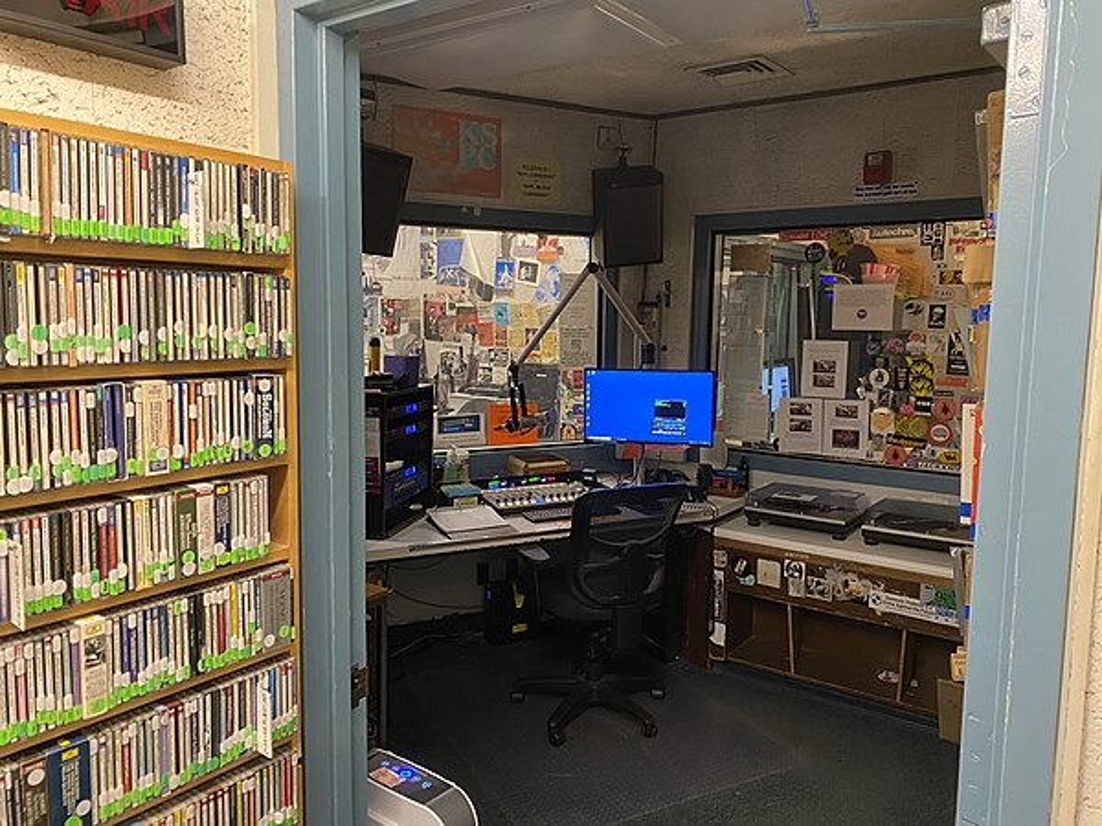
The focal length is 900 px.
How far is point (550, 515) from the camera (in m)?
3.611
